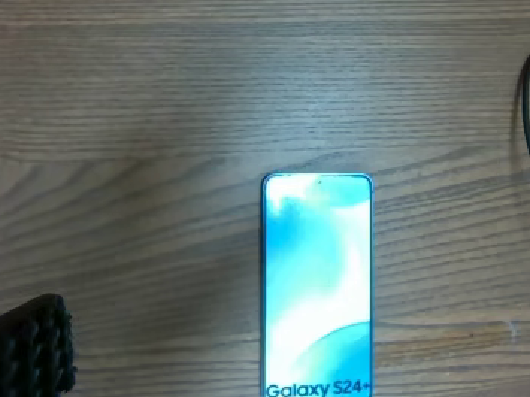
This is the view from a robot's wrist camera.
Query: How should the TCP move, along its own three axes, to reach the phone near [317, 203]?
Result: 0.3 in right / 4.1 in down / 8.2 in forward
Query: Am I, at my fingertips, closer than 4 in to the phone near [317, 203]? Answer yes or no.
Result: No
